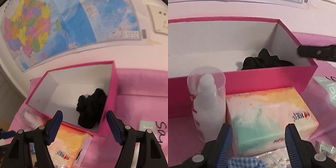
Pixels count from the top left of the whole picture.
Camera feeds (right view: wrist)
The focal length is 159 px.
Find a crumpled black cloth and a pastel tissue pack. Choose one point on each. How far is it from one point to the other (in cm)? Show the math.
Crumpled black cloth: at (264, 60), depth ≈ 33.1 cm
Pastel tissue pack: at (269, 117), depth ≈ 21.0 cm
Gap in the image plane ≈ 9.7 cm
Depth gap = 33.1 - 21.0 = 12.1 cm
Total distance = √(gap in the image plane² + depth gap²) = √(9.7² + 12.1²) = 15.5 cm
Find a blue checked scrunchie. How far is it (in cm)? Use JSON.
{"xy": [244, 166], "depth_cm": 16.6}
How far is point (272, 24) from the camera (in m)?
0.36
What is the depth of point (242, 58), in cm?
37.3
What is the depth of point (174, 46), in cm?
31.8
